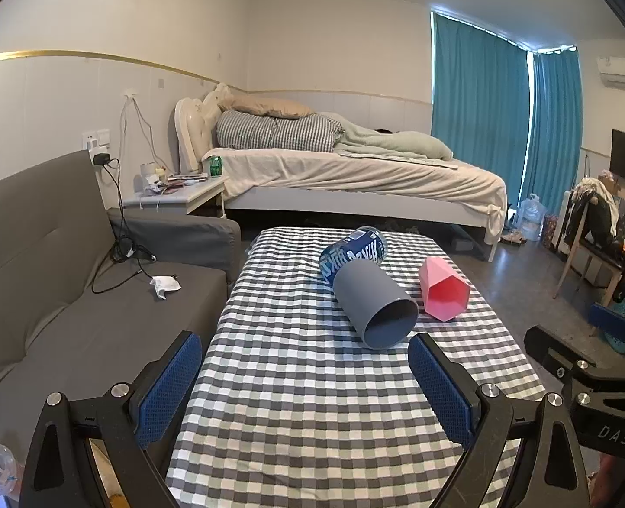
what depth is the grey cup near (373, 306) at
10.3 inches.
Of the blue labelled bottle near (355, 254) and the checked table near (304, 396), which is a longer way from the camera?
The blue labelled bottle.
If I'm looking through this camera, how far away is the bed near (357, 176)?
58.2 inches.
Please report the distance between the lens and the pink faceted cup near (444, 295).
12.6 inches.
